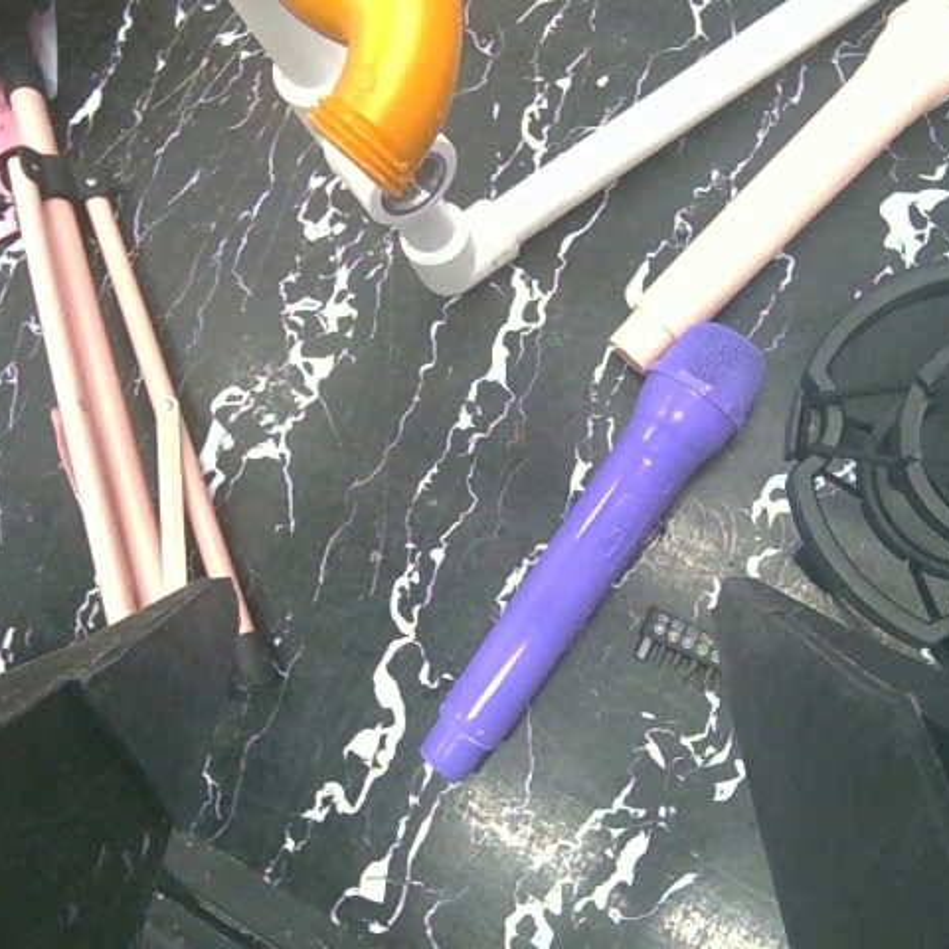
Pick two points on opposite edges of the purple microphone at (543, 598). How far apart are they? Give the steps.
Real size ~ 23.0 cm
Edges: (424, 756), (742, 337)
Size in the image = sqrt((742 - 424)**2 + (756 - 337)**2) = 526 px
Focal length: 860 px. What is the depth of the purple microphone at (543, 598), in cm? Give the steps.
Distance = focal length * real size / size in the image = 860 * 23.0 / 526 = 37.6 cm
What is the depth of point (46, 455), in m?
0.49
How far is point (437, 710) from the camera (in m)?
0.41
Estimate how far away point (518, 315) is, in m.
0.44
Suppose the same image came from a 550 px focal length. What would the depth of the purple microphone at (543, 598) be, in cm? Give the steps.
Distance = focal length * real size / size in the image = 550 * 23.0 / 526 = 24.0 cm
